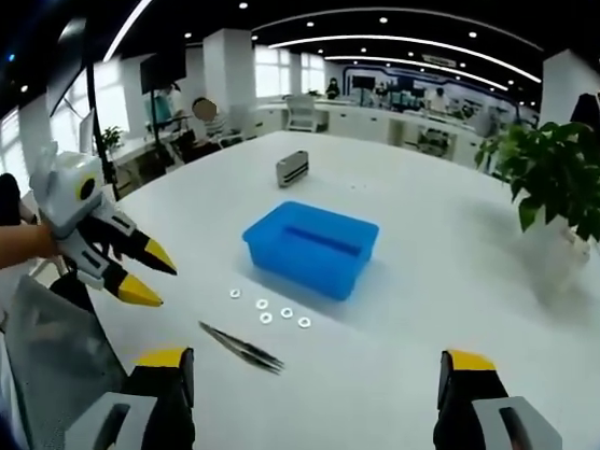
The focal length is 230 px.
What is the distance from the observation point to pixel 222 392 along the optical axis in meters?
0.18

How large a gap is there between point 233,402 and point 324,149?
861mm

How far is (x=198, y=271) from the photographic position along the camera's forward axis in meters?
0.33

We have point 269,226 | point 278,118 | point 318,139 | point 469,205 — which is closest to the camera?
point 269,226

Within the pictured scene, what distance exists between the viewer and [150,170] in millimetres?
2140

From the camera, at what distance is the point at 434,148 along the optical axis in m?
3.66

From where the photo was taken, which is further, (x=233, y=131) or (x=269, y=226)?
(x=233, y=131)

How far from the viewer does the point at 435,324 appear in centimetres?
23.2

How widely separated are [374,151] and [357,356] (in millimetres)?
820

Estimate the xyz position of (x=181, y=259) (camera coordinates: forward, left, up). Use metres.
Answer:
(0.353, 0.206, -0.057)

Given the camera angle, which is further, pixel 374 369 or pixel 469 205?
pixel 469 205

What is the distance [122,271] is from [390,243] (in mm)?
389

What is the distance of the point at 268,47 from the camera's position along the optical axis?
4.52 meters

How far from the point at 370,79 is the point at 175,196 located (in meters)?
5.52

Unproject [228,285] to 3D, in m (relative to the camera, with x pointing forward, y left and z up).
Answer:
(0.305, 0.102, -0.085)

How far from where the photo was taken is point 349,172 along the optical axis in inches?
25.50

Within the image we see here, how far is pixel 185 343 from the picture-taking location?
0.739 ft

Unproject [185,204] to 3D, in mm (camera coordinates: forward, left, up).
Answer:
(527, 290, 57)

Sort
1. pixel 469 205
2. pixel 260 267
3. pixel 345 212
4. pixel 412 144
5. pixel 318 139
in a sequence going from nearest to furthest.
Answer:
pixel 260 267, pixel 345 212, pixel 469 205, pixel 318 139, pixel 412 144

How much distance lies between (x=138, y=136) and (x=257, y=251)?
4567 mm

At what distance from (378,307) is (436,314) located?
8.3 centimetres

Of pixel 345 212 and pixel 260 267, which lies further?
pixel 345 212

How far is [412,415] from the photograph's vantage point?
5.69 inches
